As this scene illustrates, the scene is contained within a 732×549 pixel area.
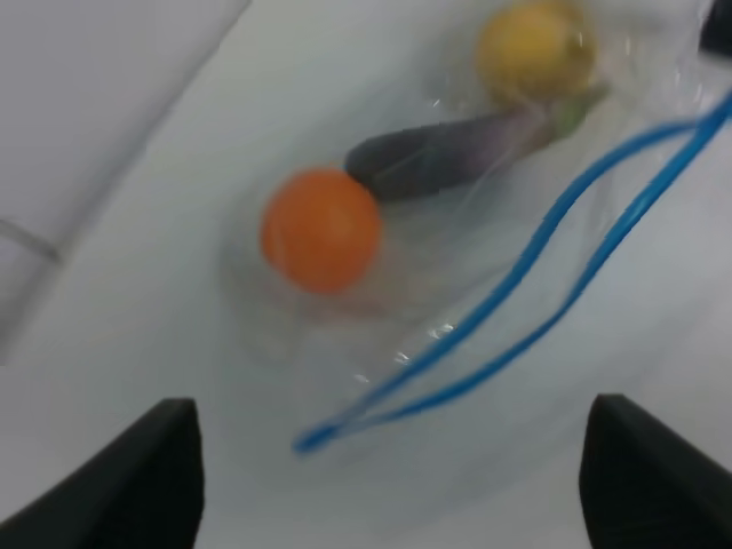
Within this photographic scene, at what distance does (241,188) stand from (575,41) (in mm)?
258

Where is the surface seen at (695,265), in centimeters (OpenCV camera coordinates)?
(17.8, -0.7, 38.5)

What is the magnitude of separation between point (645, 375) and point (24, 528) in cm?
34.8

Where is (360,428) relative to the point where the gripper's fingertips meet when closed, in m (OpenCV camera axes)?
(-0.010, 0.060, 0.295)

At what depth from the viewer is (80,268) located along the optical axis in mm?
565

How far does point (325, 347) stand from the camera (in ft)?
1.47

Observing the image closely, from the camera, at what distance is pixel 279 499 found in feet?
1.38

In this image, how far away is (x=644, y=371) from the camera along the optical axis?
1.232 ft

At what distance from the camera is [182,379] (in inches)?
19.16

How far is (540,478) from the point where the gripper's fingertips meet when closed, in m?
0.28

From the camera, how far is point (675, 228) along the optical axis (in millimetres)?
396

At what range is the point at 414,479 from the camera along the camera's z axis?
1.299ft

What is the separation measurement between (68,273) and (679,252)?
0.45m

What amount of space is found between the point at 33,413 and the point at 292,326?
0.22m

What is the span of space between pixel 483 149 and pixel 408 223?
0.07m

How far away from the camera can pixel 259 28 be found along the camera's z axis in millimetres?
587

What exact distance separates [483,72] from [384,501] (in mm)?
291

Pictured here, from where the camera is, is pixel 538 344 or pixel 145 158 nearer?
pixel 538 344

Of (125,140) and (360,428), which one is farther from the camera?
(125,140)

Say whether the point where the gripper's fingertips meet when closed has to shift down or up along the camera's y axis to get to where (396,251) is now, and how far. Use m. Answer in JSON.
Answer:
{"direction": "up", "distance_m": 0.048}

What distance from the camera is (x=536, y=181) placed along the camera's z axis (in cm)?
42.8

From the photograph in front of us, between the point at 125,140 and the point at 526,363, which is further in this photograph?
the point at 125,140

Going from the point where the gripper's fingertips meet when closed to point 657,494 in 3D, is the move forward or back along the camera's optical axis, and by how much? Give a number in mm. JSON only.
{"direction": "back", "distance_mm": 29}

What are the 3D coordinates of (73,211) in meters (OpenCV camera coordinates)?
(-0.243, -0.055, 0.570)

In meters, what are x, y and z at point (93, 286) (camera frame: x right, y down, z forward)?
(-0.220, 0.006, 0.552)
